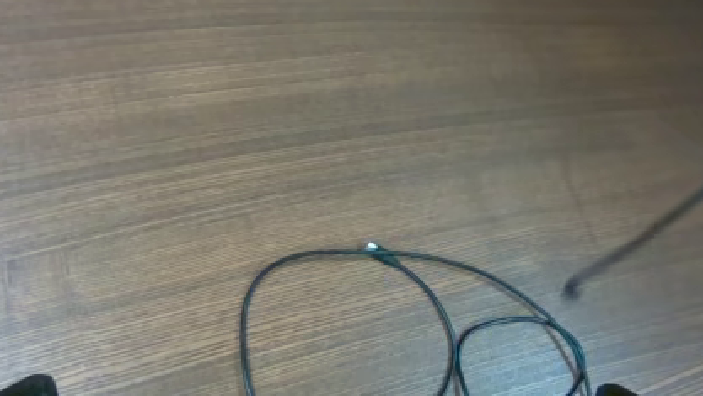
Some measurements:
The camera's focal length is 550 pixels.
[request] i need the depth for the point at (604, 292)
[reply] 49.0 cm
[request] Depth to the point at (560, 36), please.
[reply] 63.6 cm
[request] Estimate, in the real 3D scene, the distance from the point at (560, 36) to the point at (604, 292).
[reply] 30.6 cm
[request] What's the depth to the point at (656, 302)?
[reply] 50.2 cm
[request] Does the point at (363, 74) fall at a range of less than 30 cm from the camera? Reply YES or NO.
[reply] NO
